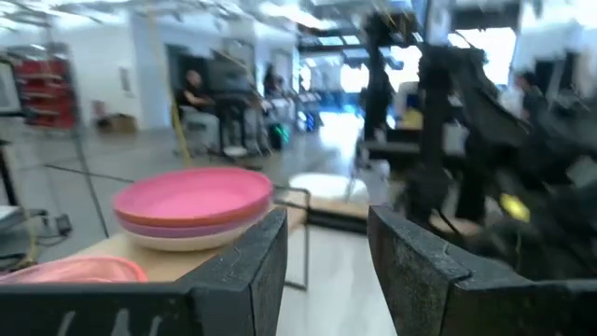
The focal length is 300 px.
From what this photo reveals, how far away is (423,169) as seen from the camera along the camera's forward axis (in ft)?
2.086

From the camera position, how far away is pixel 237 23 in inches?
199.90

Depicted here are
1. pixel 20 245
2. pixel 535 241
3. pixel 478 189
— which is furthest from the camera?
pixel 20 245

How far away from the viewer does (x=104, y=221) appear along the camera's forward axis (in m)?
2.544

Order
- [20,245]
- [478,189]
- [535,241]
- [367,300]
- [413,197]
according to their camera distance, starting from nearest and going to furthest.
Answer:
[535,241], [367,300], [413,197], [478,189], [20,245]

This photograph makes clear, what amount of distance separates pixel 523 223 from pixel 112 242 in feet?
1.533

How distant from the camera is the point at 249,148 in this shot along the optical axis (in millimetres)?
4581

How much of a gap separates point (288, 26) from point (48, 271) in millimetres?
5412

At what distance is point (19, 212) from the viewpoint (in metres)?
2.407

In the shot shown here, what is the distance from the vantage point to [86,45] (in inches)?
204.61

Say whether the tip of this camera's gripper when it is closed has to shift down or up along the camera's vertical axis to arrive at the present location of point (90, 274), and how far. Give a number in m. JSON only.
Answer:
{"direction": "down", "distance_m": 0.080}

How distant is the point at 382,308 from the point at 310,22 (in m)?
5.345

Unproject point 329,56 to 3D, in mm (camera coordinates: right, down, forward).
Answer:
(490, -1946, 5137)

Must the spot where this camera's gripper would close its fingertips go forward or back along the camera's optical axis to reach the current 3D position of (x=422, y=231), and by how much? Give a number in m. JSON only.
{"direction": "back", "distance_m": 0.027}

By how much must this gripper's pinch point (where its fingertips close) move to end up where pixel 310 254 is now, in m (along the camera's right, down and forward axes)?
(0.009, 0.152, 0.510)

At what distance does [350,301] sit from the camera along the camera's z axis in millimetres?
486

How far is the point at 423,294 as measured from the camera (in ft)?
0.220

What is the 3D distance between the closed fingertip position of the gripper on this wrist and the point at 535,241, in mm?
290

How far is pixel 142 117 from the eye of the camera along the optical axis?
18.317ft

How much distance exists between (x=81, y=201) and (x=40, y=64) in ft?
12.119

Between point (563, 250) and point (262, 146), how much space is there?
450.7cm

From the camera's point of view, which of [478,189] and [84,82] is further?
[84,82]

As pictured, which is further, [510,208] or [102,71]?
[102,71]

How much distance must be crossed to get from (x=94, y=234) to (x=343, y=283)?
8.267ft

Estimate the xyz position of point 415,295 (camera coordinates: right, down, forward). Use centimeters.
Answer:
(2.7, 3.0, 7.1)

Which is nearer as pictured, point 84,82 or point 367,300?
point 367,300

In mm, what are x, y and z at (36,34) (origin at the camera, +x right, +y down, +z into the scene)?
(-4363, -2255, 4939)
